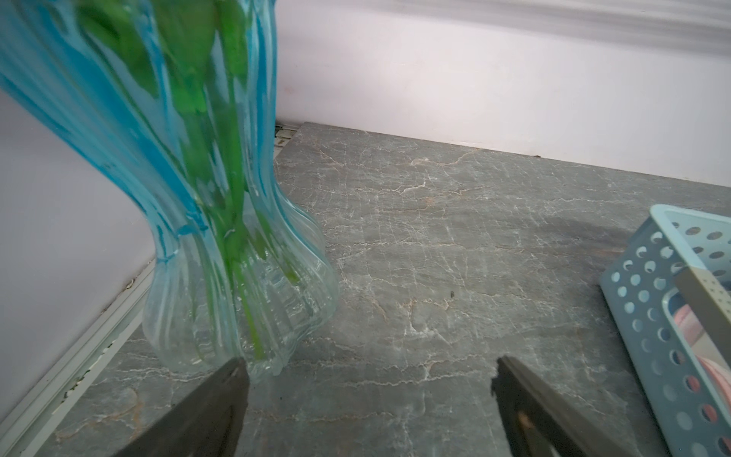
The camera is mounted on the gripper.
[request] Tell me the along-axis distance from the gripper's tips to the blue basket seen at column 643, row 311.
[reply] About 85 mm
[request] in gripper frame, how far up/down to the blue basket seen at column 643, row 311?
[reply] 56 mm down
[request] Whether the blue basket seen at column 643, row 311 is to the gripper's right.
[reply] Yes
